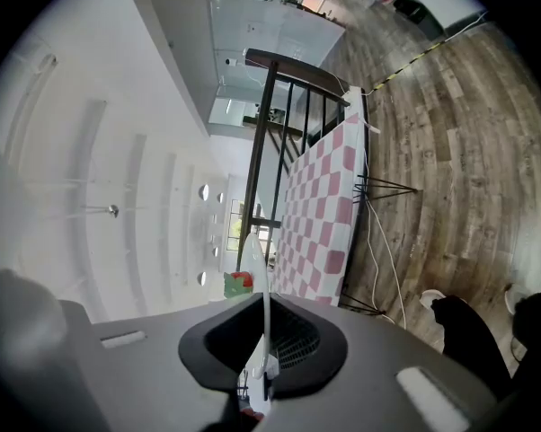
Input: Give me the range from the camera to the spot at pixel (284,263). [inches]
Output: ~32.3 in.
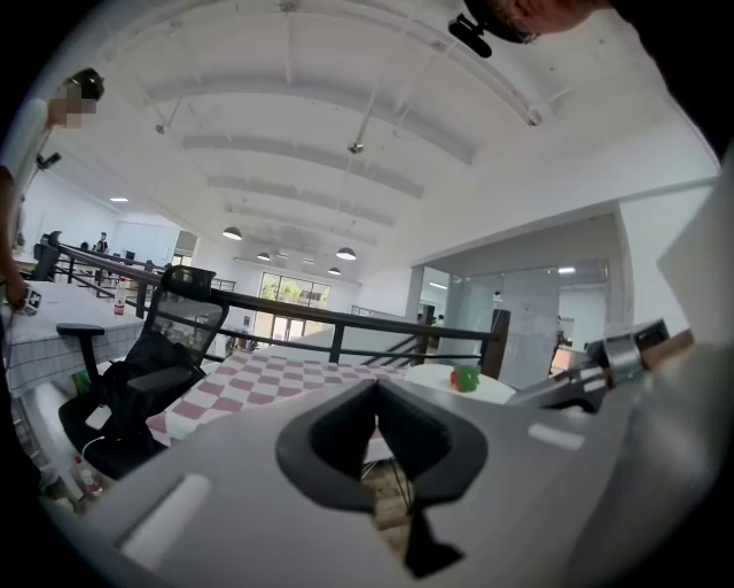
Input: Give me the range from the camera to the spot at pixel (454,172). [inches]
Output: ~97.3 in.
